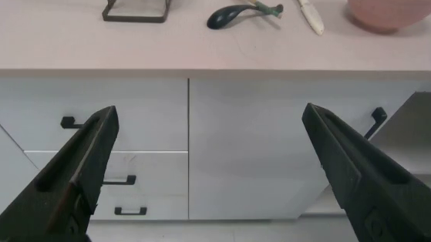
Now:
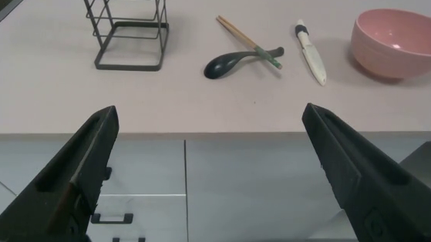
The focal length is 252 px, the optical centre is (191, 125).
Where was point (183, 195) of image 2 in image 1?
[185, 152]
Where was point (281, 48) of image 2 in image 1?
[281, 6]
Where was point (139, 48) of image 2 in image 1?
[144, 5]
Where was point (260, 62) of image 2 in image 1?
[260, 17]
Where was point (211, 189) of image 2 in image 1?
[213, 144]
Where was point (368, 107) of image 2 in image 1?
[364, 53]
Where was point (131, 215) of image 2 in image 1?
[134, 177]
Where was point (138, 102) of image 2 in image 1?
[144, 45]
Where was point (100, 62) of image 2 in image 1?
[108, 14]
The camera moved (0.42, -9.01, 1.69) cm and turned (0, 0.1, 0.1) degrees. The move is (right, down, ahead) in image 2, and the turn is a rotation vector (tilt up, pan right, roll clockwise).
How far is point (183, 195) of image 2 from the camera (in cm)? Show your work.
Same point in image 1: (185, 152)
Lens distortion: small
Corrected for the turn = (185, 152) rotated by (0, -0.1, -0.1) degrees = (185, 152)
Disparity in y = 152 - 195 = -43 px
Pixels from centre = 152 - 125 = 27 px
Depth = (focal length * move down - pixels from centre * move ahead) / disparity = (252 * (-9.01) - 27 * 1.69) / (-43) = (-2270.52 - 45.63) / (-43) = -2316.15 / (-43) = 53.9 cm
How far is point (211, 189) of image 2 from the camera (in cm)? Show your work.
Same point in image 1: (213, 144)
Lens distortion: small
Corrected for the turn = (213, 144) rotated by (0, -0.1, -0.1) degrees = (213, 144)
Disparity in y = 144 - 189 = -45 px
Pixels from centre = 144 - 125 = 19 px
Depth = (focal length * move down - pixels from centre * move ahead) / disparity = (252 * (-9.01) - 19 * 1.69) / (-45) = (-2270.52 - 32.11) / (-45) = -2302.63 / (-45) = 51.2 cm
